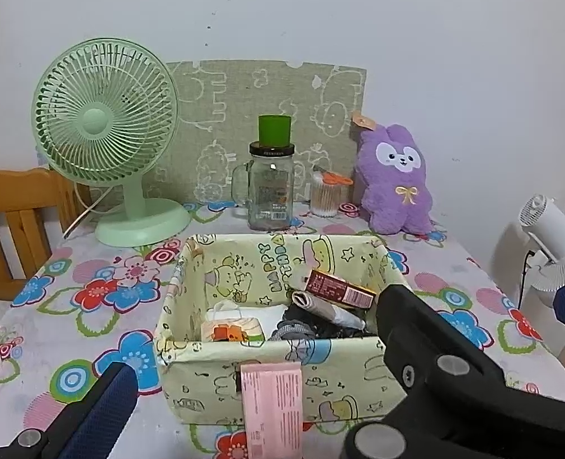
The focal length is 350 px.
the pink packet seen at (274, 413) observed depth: 20.5 centimeters
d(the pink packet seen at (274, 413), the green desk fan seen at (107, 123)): 39.2 centimeters
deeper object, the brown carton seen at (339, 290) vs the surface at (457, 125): The surface at (457, 125)
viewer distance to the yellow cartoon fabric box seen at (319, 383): 22.3 centimeters
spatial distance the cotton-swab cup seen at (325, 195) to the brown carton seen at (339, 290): 34.7 centimeters
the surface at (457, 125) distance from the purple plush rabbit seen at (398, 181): 25.5 centimeters
